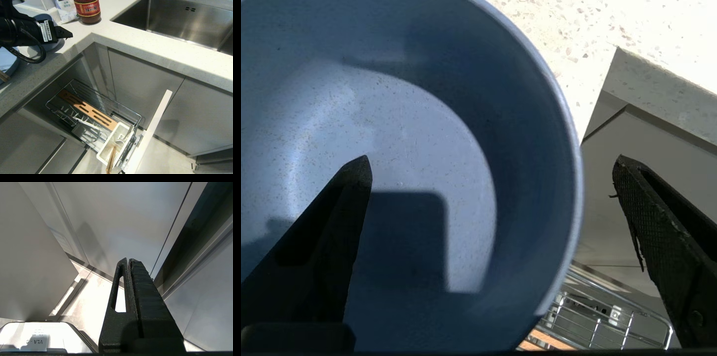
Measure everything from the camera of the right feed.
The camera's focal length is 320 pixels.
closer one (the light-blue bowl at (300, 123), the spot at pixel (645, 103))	light-blue bowl at (300, 123)
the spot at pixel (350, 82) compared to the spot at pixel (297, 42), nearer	spot at pixel (297, 42)
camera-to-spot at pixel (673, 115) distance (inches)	8.8
